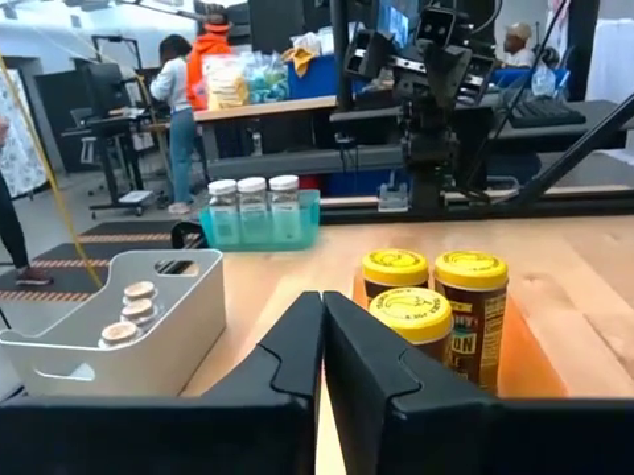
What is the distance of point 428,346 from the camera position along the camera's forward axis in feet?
0.815

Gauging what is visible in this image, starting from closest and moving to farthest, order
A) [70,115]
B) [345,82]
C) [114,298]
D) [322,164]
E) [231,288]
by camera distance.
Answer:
1. [114,298]
2. [231,288]
3. [345,82]
4. [322,164]
5. [70,115]

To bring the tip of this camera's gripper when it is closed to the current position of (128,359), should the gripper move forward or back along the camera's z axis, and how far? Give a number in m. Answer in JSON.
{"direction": "forward", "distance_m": 0.190}

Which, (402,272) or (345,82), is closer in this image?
(402,272)

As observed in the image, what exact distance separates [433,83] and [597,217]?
370 millimetres

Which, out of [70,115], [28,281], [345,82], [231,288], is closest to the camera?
[231,288]

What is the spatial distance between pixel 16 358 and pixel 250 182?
0.421m

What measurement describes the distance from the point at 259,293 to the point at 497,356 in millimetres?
301

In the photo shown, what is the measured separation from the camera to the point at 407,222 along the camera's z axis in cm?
75.0

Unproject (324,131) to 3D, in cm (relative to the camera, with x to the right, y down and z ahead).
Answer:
(3.8, -64.0, 259.8)

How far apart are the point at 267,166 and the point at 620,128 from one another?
1.915m

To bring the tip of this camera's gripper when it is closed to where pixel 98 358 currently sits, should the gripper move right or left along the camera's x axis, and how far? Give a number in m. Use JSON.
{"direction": "left", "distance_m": 0.160}

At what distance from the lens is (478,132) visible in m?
1.159

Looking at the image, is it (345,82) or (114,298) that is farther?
(345,82)

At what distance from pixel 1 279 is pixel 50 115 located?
118.76 inches

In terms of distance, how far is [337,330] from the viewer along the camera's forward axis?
88 millimetres

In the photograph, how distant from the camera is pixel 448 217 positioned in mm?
743

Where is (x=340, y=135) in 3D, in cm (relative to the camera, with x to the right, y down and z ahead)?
(6.9, -32.3, 136.5)

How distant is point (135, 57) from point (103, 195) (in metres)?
1.676

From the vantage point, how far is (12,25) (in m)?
4.727

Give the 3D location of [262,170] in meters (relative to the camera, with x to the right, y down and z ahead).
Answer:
(-0.320, -0.384, 2.451)

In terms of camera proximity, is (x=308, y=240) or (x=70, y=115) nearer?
(x=308, y=240)

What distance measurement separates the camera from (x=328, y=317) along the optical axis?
0.093 metres

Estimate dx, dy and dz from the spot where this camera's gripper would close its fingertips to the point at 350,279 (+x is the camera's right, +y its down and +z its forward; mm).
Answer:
(42, 34, 449)

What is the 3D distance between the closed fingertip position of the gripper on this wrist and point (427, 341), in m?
0.155

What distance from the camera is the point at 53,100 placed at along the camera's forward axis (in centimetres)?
501.0

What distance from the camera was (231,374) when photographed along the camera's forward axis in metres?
0.065
